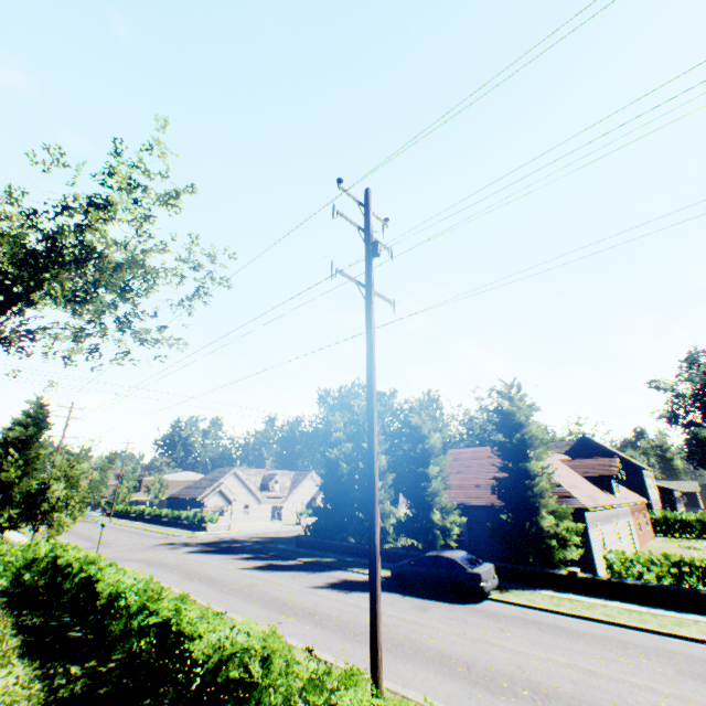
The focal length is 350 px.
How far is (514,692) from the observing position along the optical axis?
26.5 ft

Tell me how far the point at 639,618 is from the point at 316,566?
15842 mm

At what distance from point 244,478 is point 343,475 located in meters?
31.0

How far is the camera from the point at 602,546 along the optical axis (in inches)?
829

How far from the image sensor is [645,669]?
914cm

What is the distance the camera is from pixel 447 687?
8273 mm

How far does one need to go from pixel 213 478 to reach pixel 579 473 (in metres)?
47.1

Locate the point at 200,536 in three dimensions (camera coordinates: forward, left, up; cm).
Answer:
(3541, 1532, -1842)

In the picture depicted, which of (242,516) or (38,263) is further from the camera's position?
(242,516)

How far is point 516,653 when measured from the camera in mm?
10000

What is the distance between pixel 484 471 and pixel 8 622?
84.8 ft

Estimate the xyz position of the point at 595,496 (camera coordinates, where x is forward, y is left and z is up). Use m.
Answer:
(23.55, -16.15, -9.60)

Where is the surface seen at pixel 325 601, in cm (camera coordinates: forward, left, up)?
(1466, 112, -1033)

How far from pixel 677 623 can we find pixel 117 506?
75608 mm

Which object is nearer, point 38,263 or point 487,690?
point 487,690

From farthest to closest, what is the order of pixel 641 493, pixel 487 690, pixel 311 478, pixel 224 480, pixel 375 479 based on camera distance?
pixel 311 478
pixel 224 480
pixel 641 493
pixel 487 690
pixel 375 479

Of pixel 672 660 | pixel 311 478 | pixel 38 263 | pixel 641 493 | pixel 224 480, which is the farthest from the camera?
pixel 311 478

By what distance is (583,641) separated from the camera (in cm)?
1082

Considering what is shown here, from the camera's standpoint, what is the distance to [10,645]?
10.3 metres

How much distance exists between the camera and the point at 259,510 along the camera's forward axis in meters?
54.5

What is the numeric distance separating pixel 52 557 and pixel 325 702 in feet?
61.9

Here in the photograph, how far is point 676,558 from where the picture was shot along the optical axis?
47.4 ft
